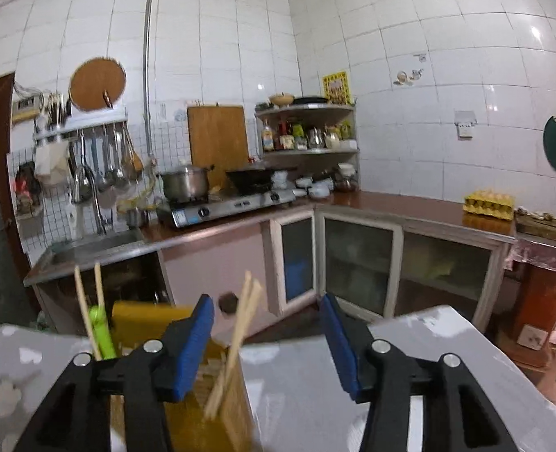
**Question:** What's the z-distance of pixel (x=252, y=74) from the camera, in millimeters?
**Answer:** approximately 1709 millimeters

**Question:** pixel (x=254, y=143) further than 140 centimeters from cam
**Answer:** yes

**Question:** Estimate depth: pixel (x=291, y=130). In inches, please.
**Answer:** approximately 70.6 inches

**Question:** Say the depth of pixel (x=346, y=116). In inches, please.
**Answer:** approximately 68.9 inches

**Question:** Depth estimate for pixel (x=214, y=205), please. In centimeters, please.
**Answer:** approximately 115.4 centimeters

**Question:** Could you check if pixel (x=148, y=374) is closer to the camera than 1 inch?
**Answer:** no

